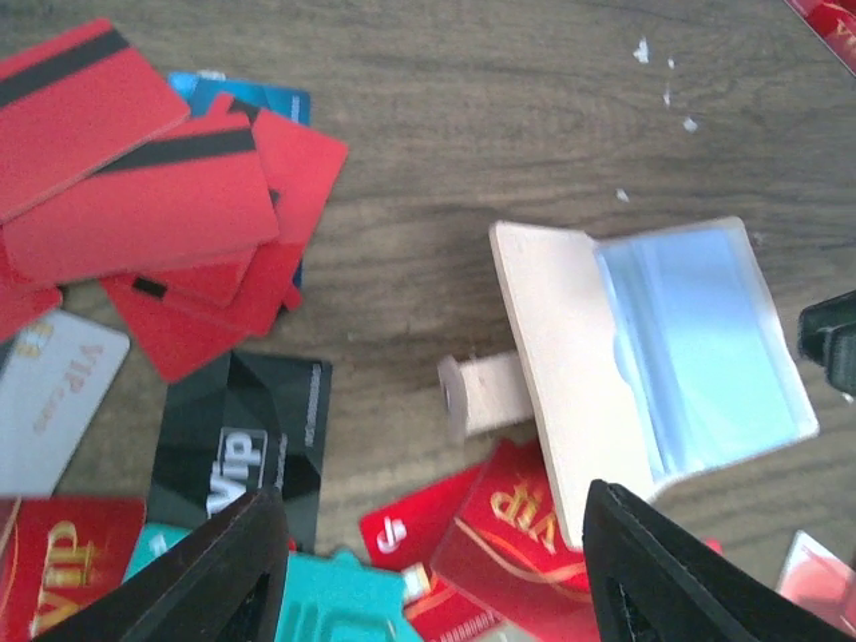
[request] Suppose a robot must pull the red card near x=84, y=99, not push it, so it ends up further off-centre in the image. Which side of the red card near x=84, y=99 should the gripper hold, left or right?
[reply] Left
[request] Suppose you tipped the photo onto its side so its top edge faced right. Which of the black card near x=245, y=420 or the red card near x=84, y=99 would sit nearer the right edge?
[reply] The red card
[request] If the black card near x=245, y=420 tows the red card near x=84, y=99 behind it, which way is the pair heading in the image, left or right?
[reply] Right
